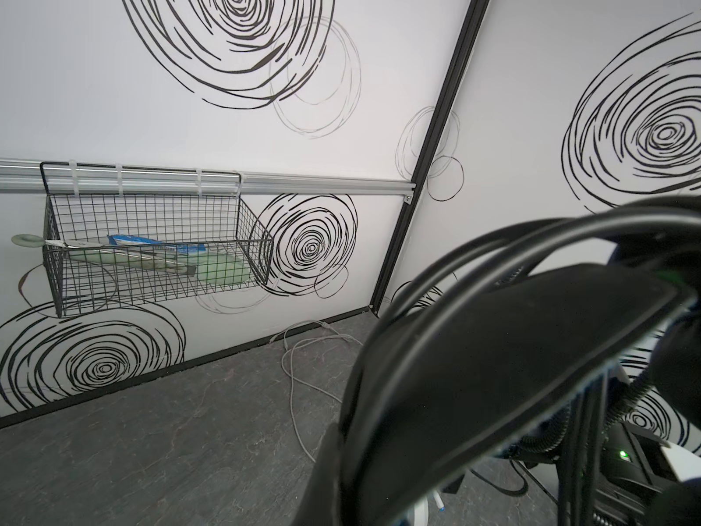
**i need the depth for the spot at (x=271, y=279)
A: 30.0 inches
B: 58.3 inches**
A

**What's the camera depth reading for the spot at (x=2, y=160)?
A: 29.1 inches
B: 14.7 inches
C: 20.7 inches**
B

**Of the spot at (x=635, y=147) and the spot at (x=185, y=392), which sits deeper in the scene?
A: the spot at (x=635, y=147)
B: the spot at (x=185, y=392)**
B

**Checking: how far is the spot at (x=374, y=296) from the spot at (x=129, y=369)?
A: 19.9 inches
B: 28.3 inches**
B

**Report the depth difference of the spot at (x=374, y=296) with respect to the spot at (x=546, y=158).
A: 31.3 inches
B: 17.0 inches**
B

